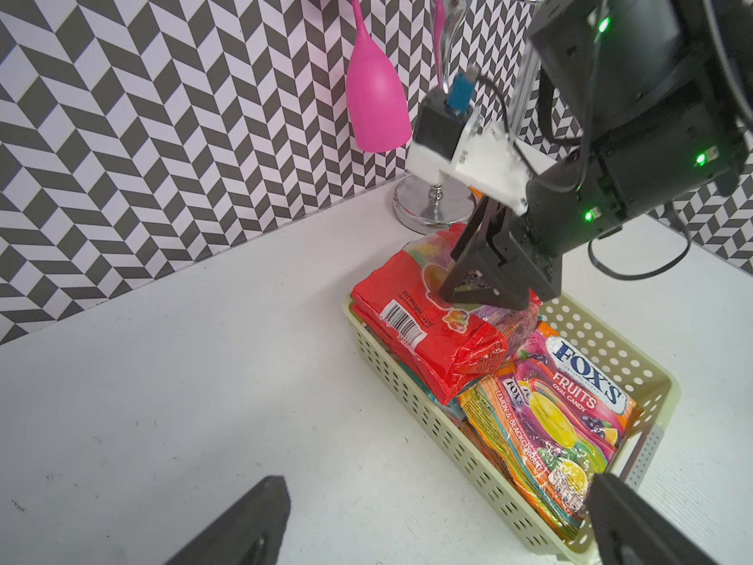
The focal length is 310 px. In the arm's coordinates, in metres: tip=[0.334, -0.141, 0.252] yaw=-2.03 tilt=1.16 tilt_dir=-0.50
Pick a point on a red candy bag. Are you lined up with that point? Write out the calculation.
Red candy bag: at (454, 342)
Going straight down, the gripper lands at: (395, 546)
Offset right in the picture ≈ 0.044 m
Offset up in the picture ≈ 0.131 m
Picture right, in the arm's axes = (cos(yaw), sin(yaw)) = (cos(-2.03), sin(-2.03)) = (-0.443, -0.896)
Picture up, in the arm's axes = (-sin(yaw), cos(yaw)) = (0.896, -0.443)
Move = offset right × picture right + offset up × picture up = 0.044 × (-0.443, -0.896) + 0.131 × (0.896, -0.443) = (0.098, -0.097) m
Target = tip + move = (0.334, -0.141) + (0.098, -0.097) = (0.432, -0.238) m
Length of the move = √(0.098² + (-0.097)²) = 0.138 m
Lined up (within 0.02 m)? 0.138 ≥ 0.02, so no
